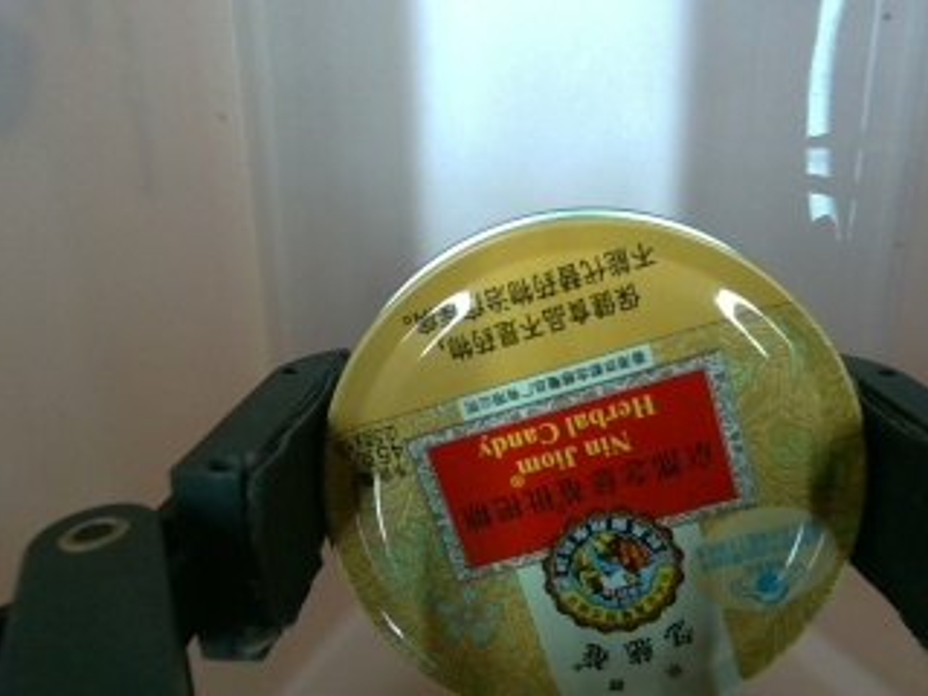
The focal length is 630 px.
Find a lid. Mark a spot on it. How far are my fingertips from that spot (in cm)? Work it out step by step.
Where the fingertips would meet: pixel (570, 384), depth ≈ 11.2 cm
Lid: pixel (595, 439), depth ≈ 6.7 cm
Forward = object depth − fingertip depth = 6.7 − 11.2 = -4.5 cm
Right of the fingertips ≈ -0.1 cm
Down from the fingertips ≈ 0.3 cm
Distance = √(forward² + right² + down²) = √((-4.5)² + (-0.1)² + 0.3²) = 4.5 cm
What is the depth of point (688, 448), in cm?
6.8
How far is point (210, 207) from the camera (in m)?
0.138
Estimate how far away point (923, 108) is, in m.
0.129
